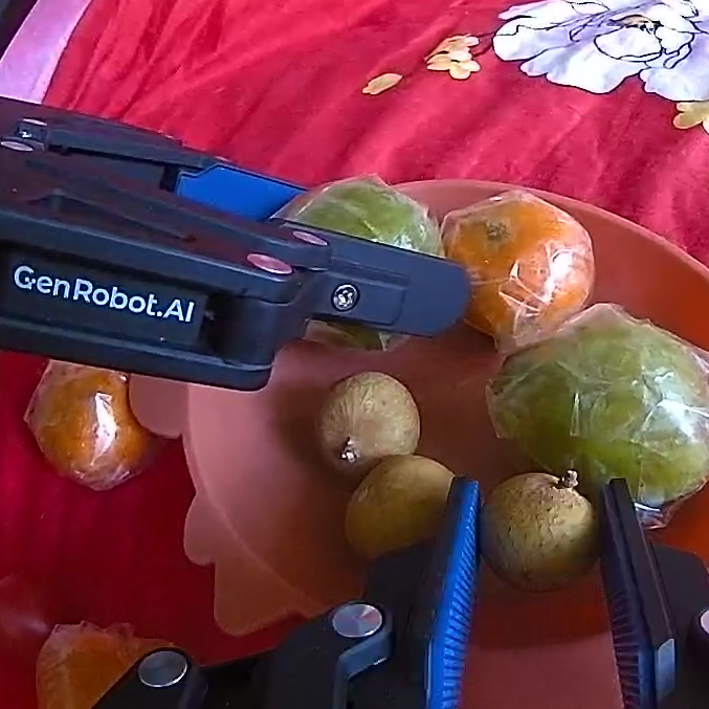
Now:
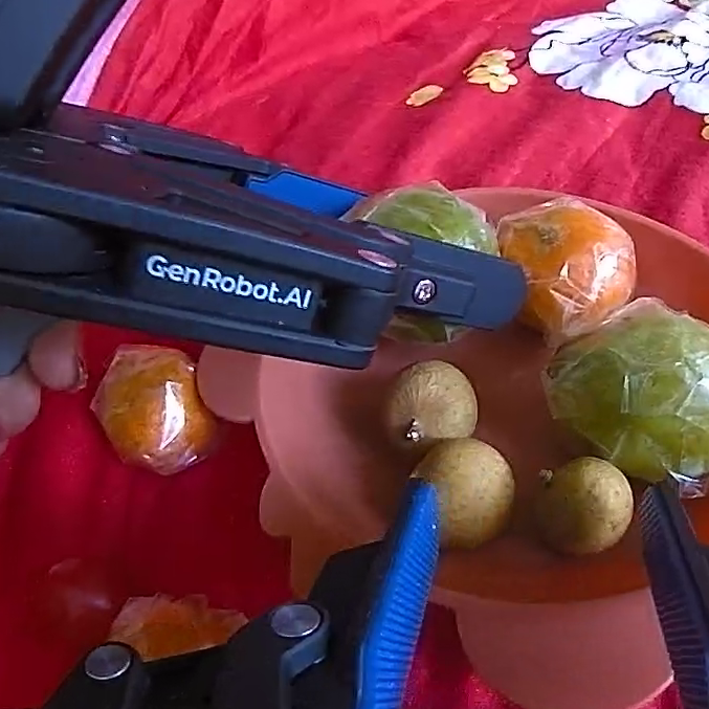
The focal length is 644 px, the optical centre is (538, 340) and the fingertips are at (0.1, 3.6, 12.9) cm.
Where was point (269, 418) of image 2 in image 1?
[197, 434]
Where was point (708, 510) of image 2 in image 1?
[670, 543]
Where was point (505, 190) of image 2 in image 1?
[459, 182]
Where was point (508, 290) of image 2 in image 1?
[448, 293]
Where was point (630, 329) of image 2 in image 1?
[584, 340]
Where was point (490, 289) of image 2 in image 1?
[426, 293]
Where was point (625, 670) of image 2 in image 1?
out of view
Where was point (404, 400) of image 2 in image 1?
[338, 416]
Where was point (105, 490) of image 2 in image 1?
[42, 505]
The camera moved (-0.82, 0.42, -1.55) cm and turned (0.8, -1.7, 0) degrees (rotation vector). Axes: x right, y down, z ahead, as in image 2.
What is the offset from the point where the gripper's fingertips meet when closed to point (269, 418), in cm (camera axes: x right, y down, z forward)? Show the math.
Same point in image 1: (197, 434)
Lens distortion: too large to triangulate
Estimated depth: about 15.9 cm
Right of the camera: about -7.1 cm
Down from the camera: about 2.1 cm
Offset = (right, down, depth) - fingertips = (-7.1, 2.1, 15.9) - (0.1, 3.6, 12.9) = (-7.2, -1.5, 3.0) cm
Between the fingers? no
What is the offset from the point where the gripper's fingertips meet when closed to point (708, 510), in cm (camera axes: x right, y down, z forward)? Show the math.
Same point in image 1: (670, 543)
Lens distortion: small
Corrected for the turn = (670, 543) rotated by (-0.8, 1.7, 0) degrees = (691, 554)
Parallax in y = 554 - 510 = 44 px
Pixels from centre = 554 - 340 = 214 px
Depth = (focal length * move down - pixels from centre * move ahead) / parallax = (644 * 0.42 - 214 * (-1.55)) / 44 = (270.48 - (-331.7)) / 44 = 602.18 / 44 = 13.7 cm
Right of the camera: about 3.8 cm
Down from the camera: about 3.8 cm
Offset = (right, down, depth) - fingertips = (3.8, 3.8, 13.7) - (0.1, 3.6, 12.9) = (3.7, 0.2, 0.8) cm
Between the fingers? maybe
